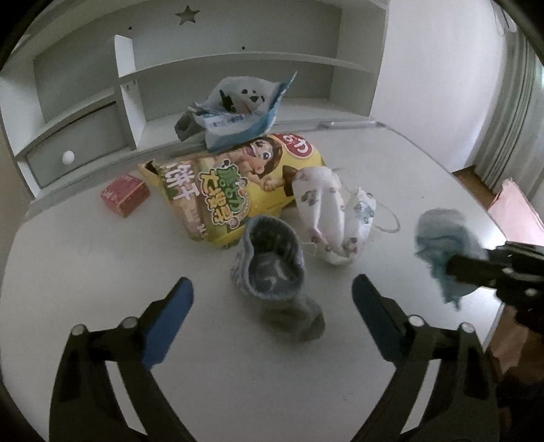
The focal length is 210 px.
[INFO] the small red box at column 125, row 194 range from camera: 6.8 inches
[INFO] farther from viewpoint the grey-blue sock at column 272, row 269 vs the spot at column 318, row 205: the spot at column 318, row 205
[INFO] the blue-and-white wrapper at column 238, row 105 camera distance: 5.7 inches
[INFO] measured depth of the white patterned mask at column 333, row 218: 5.6 inches
[INFO] the spot at column 250, row 313 depth (from camera): 5.1 inches
[INFO] estimated 3D distance, the white patterned mask at column 333, row 218 to the yellow snack bag at column 231, row 190: 2.9 inches
[INFO] the yellow snack bag at column 231, row 190 or the spot at column 350, row 188 in front: the yellow snack bag at column 231, row 190
[INFO] depth separation the spot at column 329, row 200 to the spot at column 236, row 71: 8.5 inches
